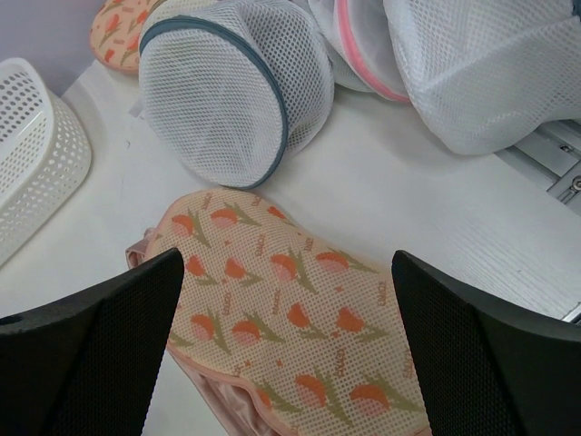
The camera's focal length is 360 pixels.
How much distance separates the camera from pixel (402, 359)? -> ~269 mm.
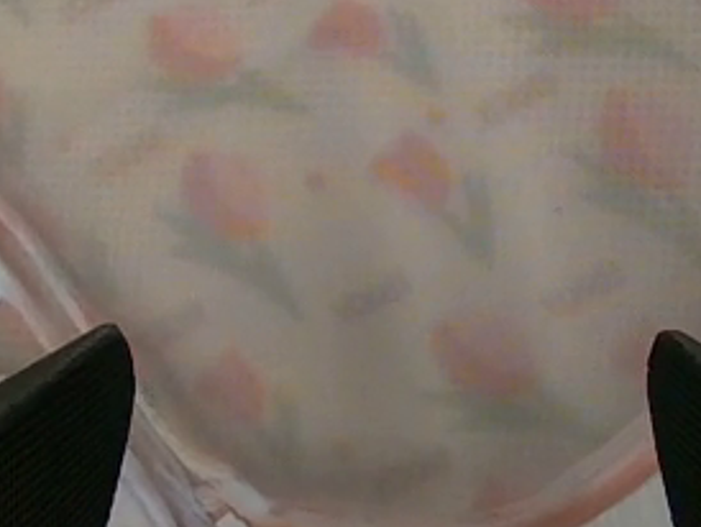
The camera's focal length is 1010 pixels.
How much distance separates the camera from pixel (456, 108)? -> ~263 mm.
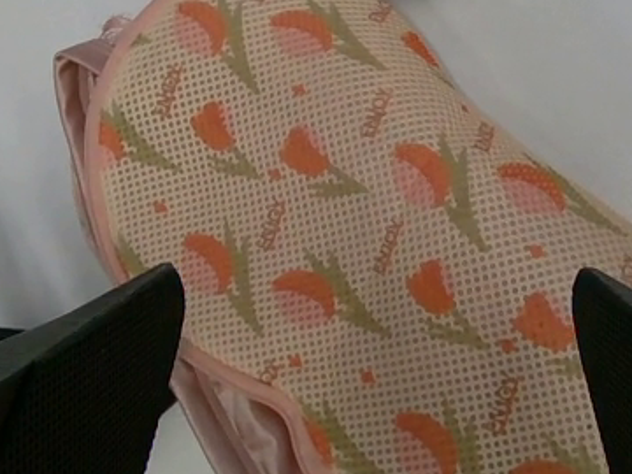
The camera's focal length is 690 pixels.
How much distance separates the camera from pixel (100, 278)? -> ~370 mm.
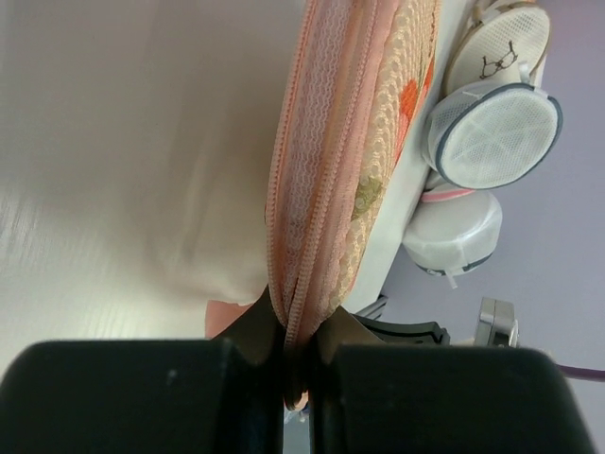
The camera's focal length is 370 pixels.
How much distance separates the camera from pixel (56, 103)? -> ~126 mm.
